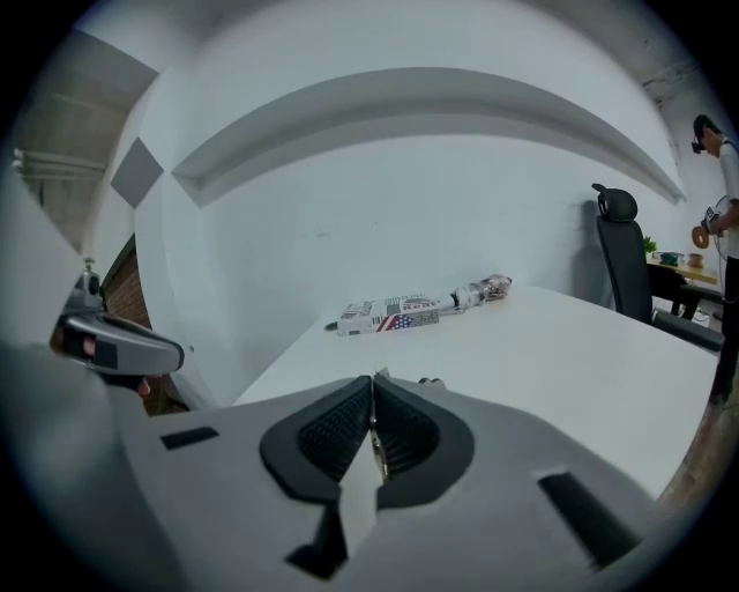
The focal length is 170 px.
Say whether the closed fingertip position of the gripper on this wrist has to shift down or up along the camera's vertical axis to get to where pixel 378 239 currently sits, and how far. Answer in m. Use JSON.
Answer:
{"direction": "up", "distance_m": 0.223}

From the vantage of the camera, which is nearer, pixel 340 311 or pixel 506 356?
pixel 506 356

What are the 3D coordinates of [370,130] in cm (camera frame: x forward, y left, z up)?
(47.4, 0.0, 56.0)

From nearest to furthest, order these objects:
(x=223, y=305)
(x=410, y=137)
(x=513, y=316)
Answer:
(x=513, y=316)
(x=410, y=137)
(x=223, y=305)

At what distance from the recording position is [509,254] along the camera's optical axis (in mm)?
521

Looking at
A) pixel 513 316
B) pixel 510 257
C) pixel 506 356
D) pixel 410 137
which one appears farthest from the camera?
pixel 510 257

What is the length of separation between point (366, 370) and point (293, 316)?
0.453m

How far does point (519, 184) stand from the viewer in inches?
18.25

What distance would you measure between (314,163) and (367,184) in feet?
0.686

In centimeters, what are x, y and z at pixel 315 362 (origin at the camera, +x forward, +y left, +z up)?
(33.4, 11.1, -14.4)

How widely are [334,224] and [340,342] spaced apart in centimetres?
37.9

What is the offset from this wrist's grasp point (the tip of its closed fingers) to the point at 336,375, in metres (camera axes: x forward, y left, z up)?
(0.178, 0.052, -0.092)

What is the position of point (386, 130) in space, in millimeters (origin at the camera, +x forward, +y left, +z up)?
(471, -55, 557)

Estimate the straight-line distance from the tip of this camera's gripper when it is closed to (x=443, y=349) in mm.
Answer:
249

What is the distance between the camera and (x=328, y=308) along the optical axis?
0.615 meters

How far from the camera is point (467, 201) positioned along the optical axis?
50.1 centimetres

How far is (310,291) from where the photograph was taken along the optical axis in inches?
23.95

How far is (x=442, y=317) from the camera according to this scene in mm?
437

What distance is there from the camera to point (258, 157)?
0.515 meters

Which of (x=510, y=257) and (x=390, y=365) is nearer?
(x=390, y=365)

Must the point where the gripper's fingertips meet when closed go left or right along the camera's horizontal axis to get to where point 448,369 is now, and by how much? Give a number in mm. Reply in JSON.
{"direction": "right", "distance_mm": 130}

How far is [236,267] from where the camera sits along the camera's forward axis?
0.616 m

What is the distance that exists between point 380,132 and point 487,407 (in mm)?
729

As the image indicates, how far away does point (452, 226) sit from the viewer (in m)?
0.523

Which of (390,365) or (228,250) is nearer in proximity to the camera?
(390,365)

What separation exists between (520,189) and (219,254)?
1232mm

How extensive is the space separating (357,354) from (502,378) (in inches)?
10.22
